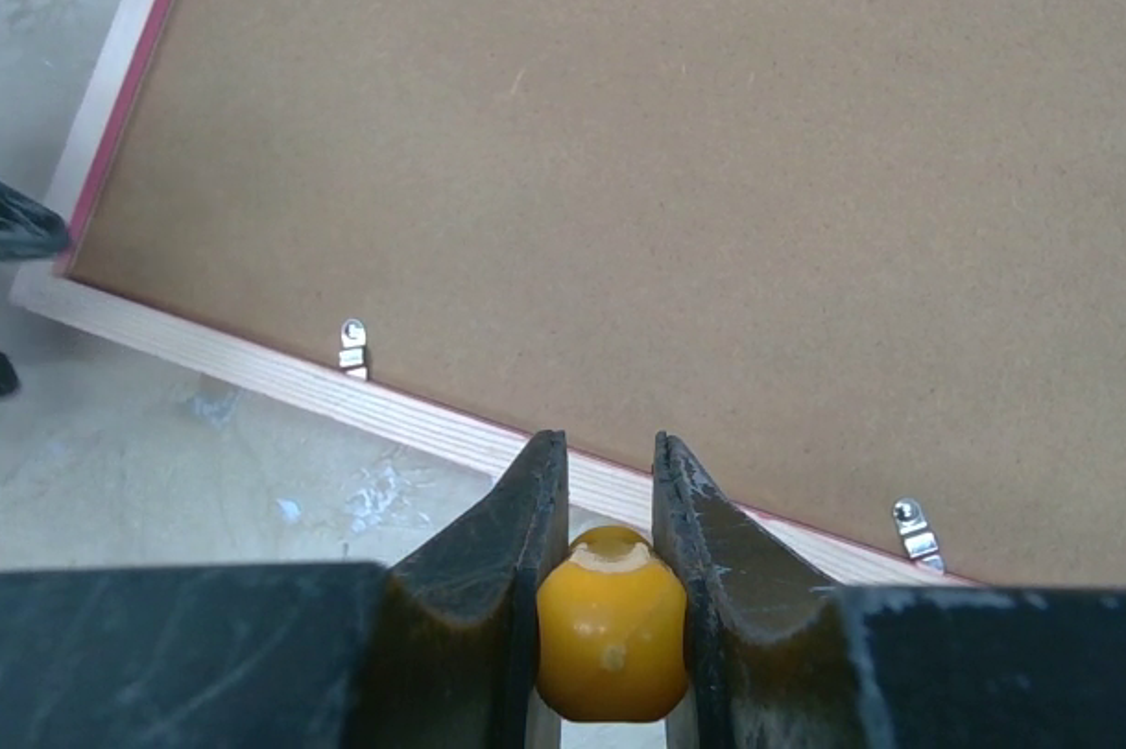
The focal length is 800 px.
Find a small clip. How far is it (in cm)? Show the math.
Position in the image: (912, 526)
Endpoints: (901, 499), (931, 568)
Apparent size = √((931 − 901)² + (568 − 499)²) = 75 px
Physical size ≈ 2.0 cm
Distance from the camera = focal length × physical size / apparent size = 800 × 2.0 / 75 = 21.3 cm
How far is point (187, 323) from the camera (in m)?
0.270
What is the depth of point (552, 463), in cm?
12.4
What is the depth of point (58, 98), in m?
0.309
